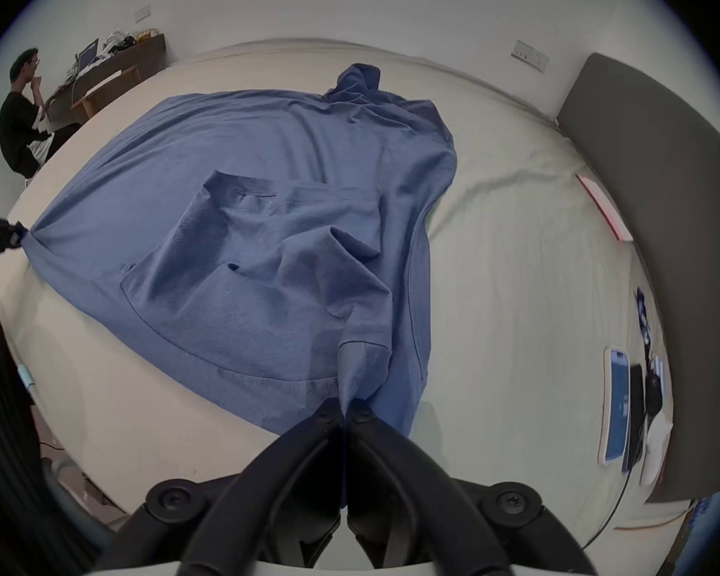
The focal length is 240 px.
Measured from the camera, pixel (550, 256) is 26 cm away.
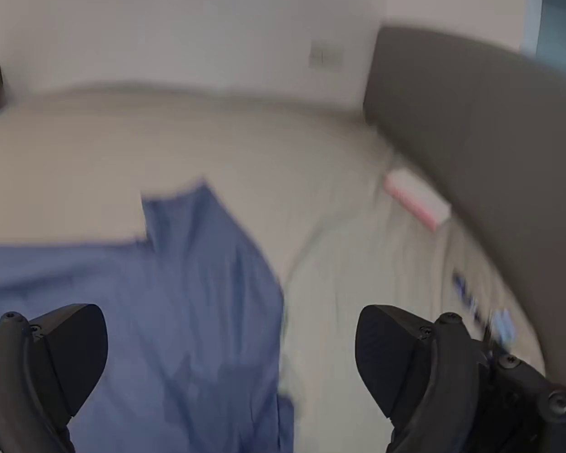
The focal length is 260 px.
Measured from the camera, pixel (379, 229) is 59 cm away.
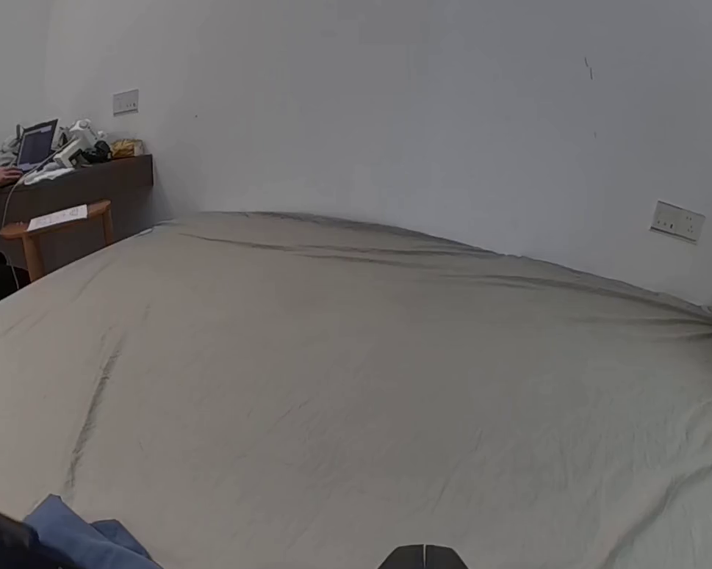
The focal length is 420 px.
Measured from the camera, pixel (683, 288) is 110 cm away.
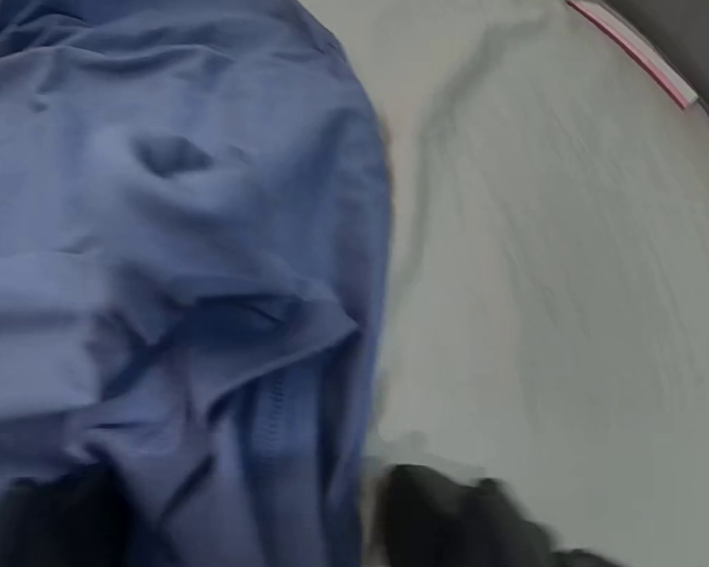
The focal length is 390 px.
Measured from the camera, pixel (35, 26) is 15 cm away.
